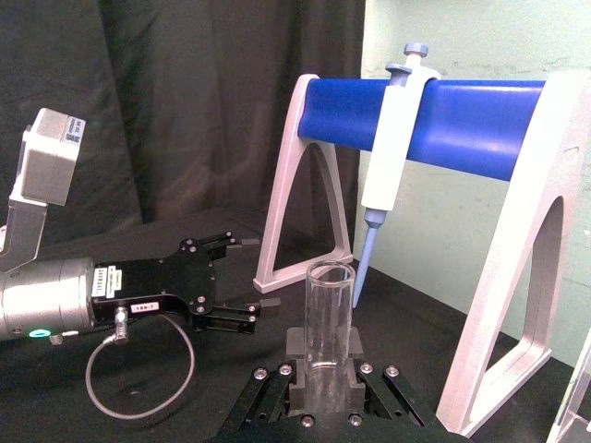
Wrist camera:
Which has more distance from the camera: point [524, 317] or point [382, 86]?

point [524, 317]

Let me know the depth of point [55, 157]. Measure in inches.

7.7

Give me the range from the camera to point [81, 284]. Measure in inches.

10.9

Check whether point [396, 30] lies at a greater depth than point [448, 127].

yes

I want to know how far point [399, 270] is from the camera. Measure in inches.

37.6

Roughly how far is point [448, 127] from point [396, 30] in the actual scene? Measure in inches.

21.8

